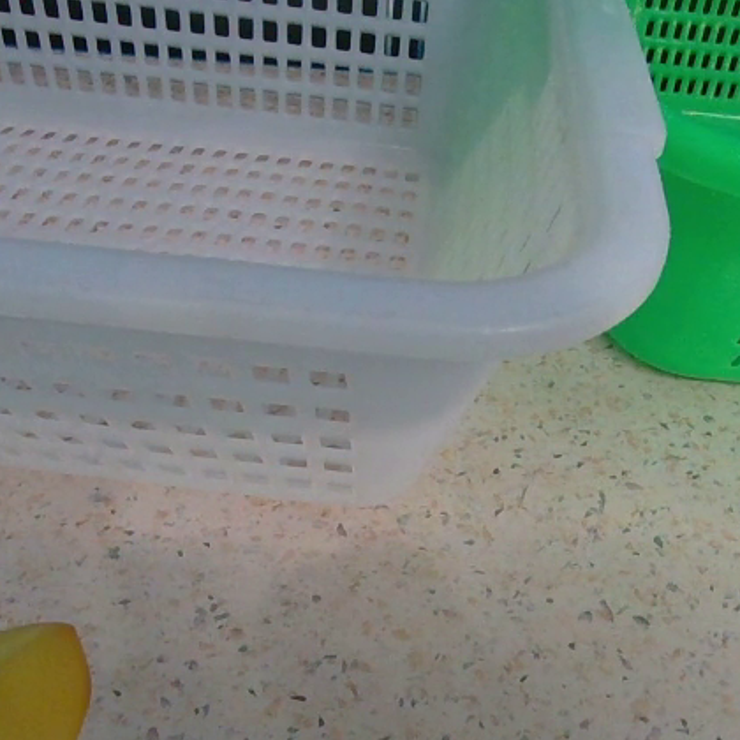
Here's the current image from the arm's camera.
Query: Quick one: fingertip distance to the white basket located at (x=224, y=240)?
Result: 211 millimeters in a straight line.
